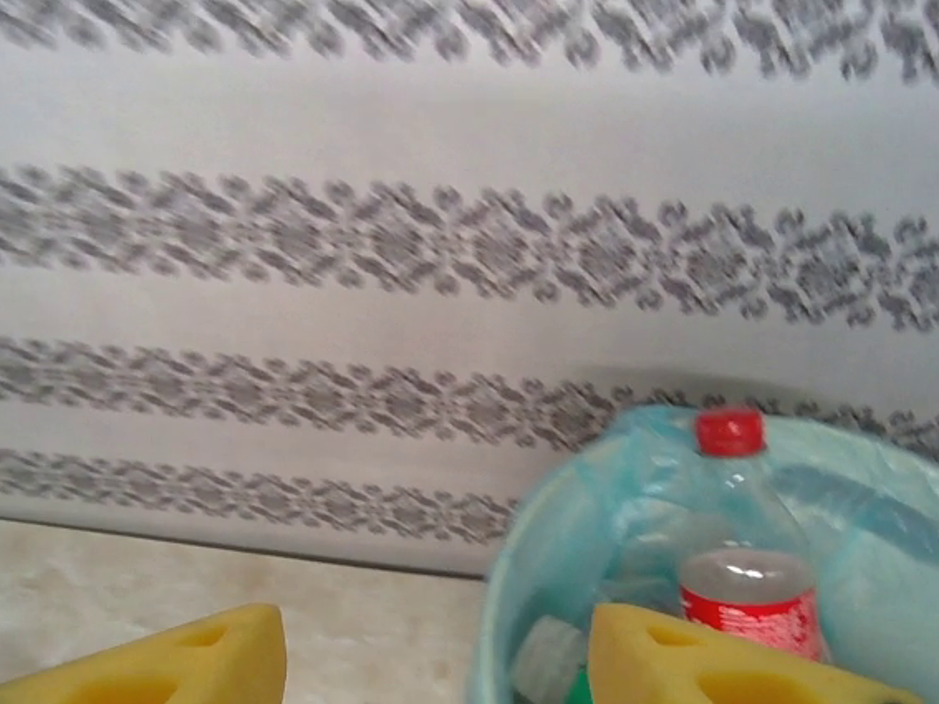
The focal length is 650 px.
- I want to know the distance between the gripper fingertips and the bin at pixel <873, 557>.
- The bin at pixel <873, 557> is located 343mm from the end effector's fingertips.
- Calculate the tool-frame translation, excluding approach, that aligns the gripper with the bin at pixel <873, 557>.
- To line the gripper up with the bin at pixel <873, 557> in its own frame, it should move 232mm right and 155mm down.
